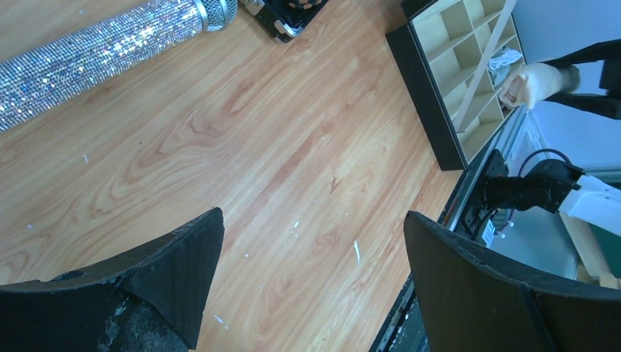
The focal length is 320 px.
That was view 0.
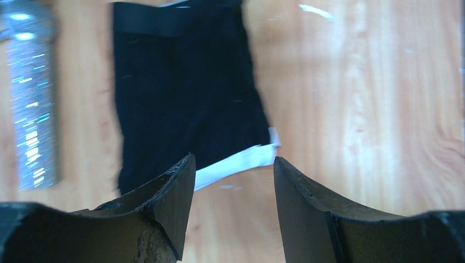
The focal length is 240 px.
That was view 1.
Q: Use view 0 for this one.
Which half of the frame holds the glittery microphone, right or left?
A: Left.
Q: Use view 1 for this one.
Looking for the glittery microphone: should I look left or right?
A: Left.
